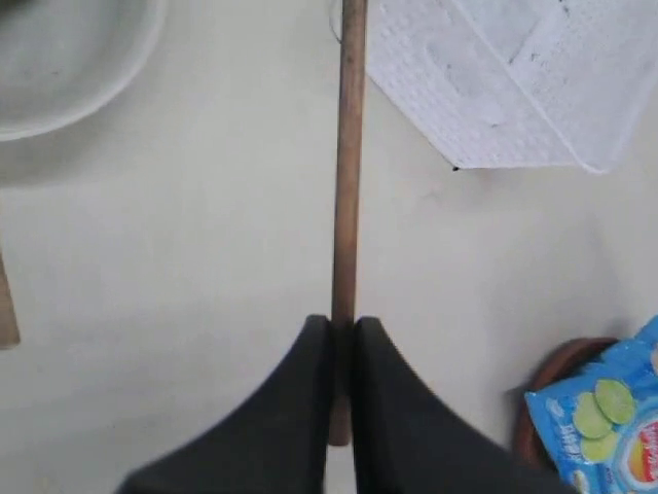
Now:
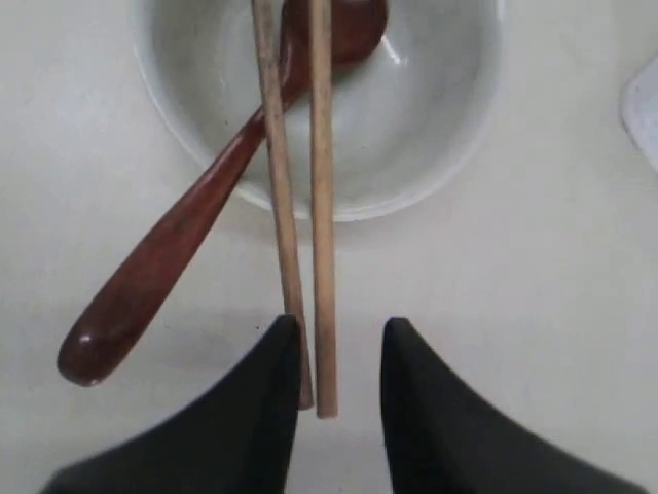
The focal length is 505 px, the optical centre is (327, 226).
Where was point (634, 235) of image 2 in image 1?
[371, 141]
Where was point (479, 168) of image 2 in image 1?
[210, 88]
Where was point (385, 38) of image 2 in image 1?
out of view
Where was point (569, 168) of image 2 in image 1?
[300, 83]
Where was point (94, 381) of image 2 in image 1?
out of view
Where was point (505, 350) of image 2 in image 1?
[265, 262]
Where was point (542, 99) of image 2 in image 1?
[263, 16]
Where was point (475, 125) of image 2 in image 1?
[156, 29]
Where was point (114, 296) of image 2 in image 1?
out of view
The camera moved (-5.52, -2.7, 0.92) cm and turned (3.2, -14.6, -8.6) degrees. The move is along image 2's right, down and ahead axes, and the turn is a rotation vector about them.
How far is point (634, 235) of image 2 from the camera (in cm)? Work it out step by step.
In image 1: (371, 141)
Lens distortion: small
Corrected for the turn = (371, 141) rotated by (-3.2, 14.6, 8.6) degrees = (516, 184)
Disparity in x = 516 - 634 = -118 px
Pixels from centre = 516 - 327 = 189 px
Depth = (focal length * move right - pixels from centre * move ahead) / disparity = (505 * (-5.52) - 189 * 0.92) / (-118) = (-2787.6 - 173.88) / (-118) = -2961.48 / (-118) = 25.1 cm
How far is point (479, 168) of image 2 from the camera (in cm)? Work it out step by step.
In image 1: (210, 88)
Lens distortion: small
Corrected for the turn = (210, 88) rotated by (-3.2, 14.6, 8.6) degrees = (360, 115)
Disparity in x = 360 - 479 = -119 px
Pixels from centre = 360 - 327 = 33 px
Depth = (focal length * move right - pixels from centre * move ahead) / disparity = (505 * (-5.52) - 33 * 0.92) / (-119) = (-2787.6 - 30.36) / (-119) = -2817.96 / (-119) = 23.7 cm
